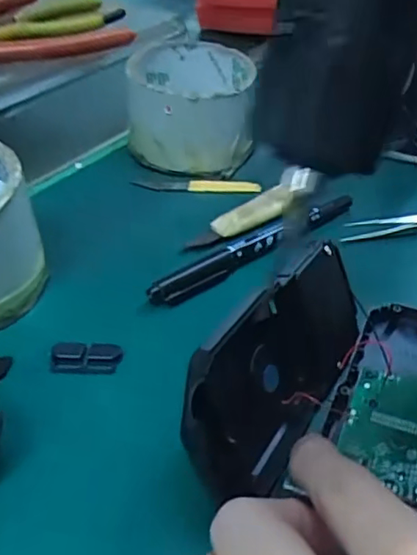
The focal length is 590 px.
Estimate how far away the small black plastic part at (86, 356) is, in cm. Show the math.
Edge pixels: (50, 357), (122, 359)
True span ≈ 3.1 cm
Span in the image = √((122 - 50)² + (359 - 357)²) = 72 px
Depth = focal length × true span / span in the image = 590 × 3.1 / 72 = 25.4 cm
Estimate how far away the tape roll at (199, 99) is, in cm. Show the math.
Edge pixels: (190, 40), (190, 175)
True span ≈ 8.7 cm
Span in the image = 175 - 40 = 135 px
Depth = focal length × true span / span in the image = 590 × 8.7 / 135 = 38.0 cm
